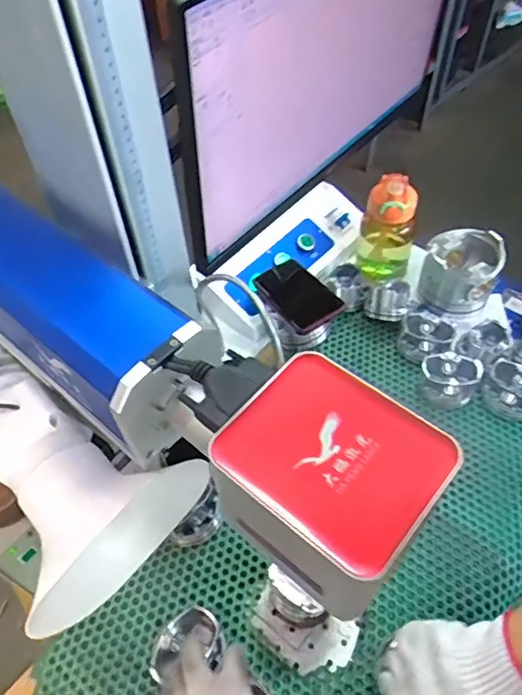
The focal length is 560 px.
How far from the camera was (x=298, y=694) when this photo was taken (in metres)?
0.56

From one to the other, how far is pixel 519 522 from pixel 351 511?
1.570 ft

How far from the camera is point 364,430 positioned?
329mm

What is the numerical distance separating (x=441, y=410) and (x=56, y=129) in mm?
588

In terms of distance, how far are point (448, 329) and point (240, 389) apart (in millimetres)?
519

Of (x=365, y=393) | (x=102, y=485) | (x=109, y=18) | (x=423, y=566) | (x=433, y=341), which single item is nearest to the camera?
(x=365, y=393)

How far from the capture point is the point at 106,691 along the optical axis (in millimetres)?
570

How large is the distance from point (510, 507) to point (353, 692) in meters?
0.29

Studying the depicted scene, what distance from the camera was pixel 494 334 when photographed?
2.735 feet

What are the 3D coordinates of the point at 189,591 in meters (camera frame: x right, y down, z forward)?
(-0.080, 0.275, 0.627)

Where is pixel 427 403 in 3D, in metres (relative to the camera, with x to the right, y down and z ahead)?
(0.232, 0.078, 0.776)

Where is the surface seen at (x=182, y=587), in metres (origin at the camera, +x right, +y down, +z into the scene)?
(-0.089, 0.271, 0.629)

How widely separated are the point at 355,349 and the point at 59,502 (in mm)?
518

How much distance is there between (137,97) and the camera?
0.43 meters

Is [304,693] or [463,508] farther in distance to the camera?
[463,508]

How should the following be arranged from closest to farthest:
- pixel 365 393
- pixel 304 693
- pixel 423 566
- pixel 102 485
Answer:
pixel 365 393, pixel 102 485, pixel 304 693, pixel 423 566

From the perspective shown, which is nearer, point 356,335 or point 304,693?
point 304,693

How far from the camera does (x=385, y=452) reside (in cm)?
31.8

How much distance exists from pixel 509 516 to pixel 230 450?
1.661 ft

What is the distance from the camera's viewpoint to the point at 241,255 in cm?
114.5

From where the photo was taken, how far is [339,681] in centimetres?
57.0

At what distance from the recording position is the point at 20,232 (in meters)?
0.49

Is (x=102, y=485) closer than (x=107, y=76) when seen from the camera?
No
